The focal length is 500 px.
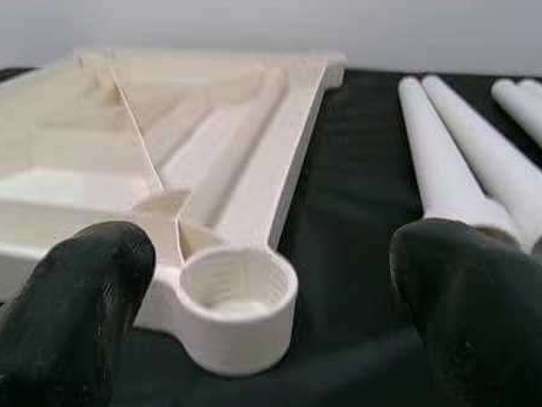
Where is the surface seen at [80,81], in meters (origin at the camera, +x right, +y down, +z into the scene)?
(-0.226, -0.145, 0.570)

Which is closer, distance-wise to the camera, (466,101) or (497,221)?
(497,221)

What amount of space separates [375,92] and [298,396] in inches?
17.64

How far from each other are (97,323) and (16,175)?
36.1cm

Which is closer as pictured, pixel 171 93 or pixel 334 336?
pixel 334 336

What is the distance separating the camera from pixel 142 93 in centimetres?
48.9

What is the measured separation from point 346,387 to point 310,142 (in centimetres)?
26.4

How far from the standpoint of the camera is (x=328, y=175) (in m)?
0.383

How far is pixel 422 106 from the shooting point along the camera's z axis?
0.444 metres

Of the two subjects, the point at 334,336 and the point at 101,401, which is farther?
the point at 334,336

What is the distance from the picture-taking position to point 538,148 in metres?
0.434

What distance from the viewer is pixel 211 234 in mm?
237

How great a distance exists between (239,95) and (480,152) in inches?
9.89

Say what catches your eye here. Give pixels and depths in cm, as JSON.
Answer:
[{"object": "threaded corner socket", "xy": [233, 299], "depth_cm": 23.3}]

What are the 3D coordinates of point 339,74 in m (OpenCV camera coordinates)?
(0.079, -0.152, 0.588)

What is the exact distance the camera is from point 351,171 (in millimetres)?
393

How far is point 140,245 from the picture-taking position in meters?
0.093

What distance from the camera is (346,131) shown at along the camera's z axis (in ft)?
1.523
